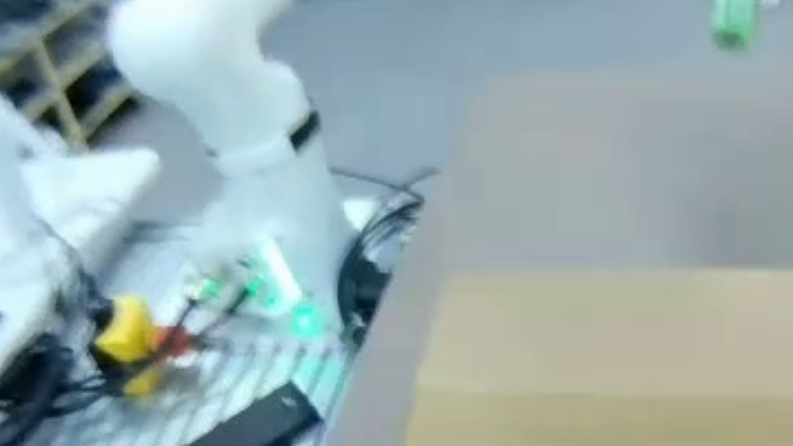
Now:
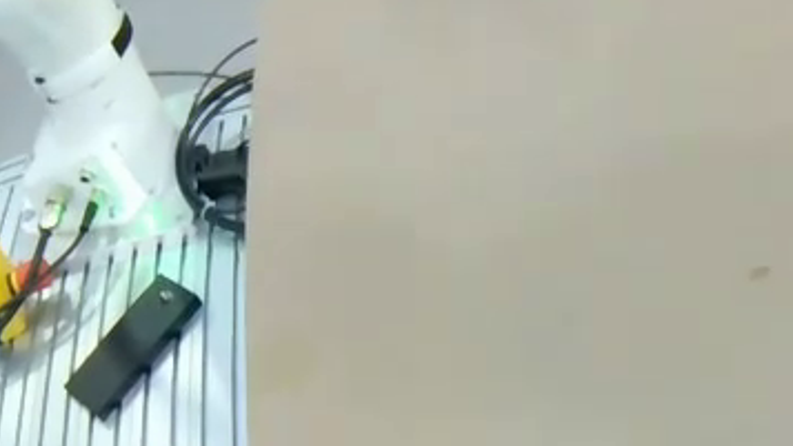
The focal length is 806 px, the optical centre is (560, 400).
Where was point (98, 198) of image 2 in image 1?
[254, 285]
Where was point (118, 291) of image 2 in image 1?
[248, 383]
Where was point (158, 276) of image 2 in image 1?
[290, 380]
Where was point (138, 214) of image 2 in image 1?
[291, 312]
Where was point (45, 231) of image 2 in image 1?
[191, 302]
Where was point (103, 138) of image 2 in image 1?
[267, 228]
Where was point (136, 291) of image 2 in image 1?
[265, 389]
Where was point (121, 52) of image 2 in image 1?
[298, 146]
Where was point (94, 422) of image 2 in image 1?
out of view
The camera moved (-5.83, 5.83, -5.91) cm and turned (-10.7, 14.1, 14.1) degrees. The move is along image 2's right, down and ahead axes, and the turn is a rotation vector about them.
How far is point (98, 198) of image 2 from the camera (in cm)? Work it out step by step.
Match in image 1: (254, 285)
Lens distortion: too large to triangulate
Depth ~ 72.8 cm
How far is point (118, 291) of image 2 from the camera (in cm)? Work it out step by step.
Match in image 1: (248, 383)
Lens distortion: too large to triangulate
Depth ~ 73.0 cm
